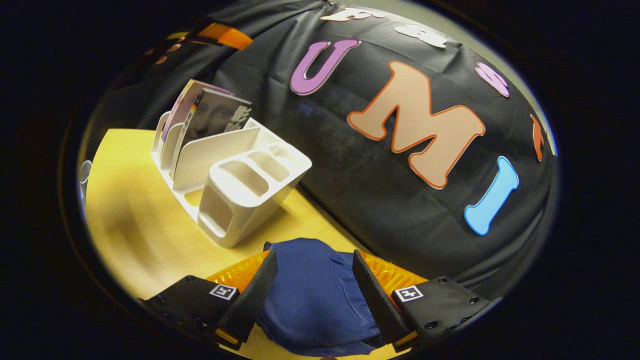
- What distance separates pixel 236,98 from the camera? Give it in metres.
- 0.260 m
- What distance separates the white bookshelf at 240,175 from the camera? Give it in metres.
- 0.262 m
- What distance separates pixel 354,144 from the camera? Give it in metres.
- 0.463 m
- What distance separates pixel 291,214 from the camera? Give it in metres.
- 0.477 m
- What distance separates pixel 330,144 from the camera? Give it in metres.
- 0.498 m
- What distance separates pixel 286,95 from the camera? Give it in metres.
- 0.510 m
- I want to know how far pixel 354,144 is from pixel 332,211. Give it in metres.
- 0.283 m
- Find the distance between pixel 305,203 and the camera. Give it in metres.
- 0.570 m
